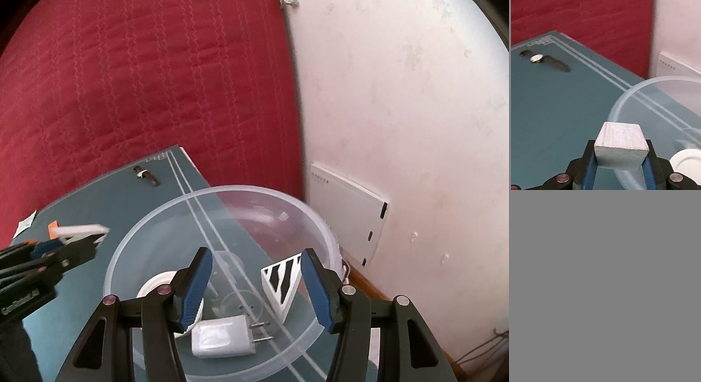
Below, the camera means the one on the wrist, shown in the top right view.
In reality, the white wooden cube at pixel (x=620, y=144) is 1.3 inches wide.
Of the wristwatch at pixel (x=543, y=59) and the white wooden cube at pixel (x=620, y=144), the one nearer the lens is the white wooden cube.
